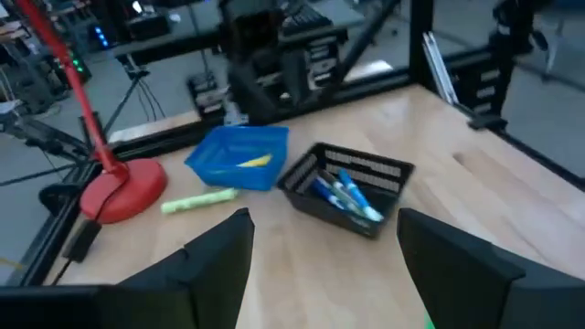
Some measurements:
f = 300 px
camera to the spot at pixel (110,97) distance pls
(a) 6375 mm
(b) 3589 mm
(b)
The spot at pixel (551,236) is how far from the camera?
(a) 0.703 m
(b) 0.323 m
(b)
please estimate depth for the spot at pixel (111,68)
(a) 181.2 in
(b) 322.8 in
(a)
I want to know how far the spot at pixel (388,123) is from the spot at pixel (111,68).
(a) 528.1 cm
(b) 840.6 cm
(a)
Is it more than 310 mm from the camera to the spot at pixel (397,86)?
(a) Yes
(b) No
(a)
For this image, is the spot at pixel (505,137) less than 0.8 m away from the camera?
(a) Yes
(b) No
(a)
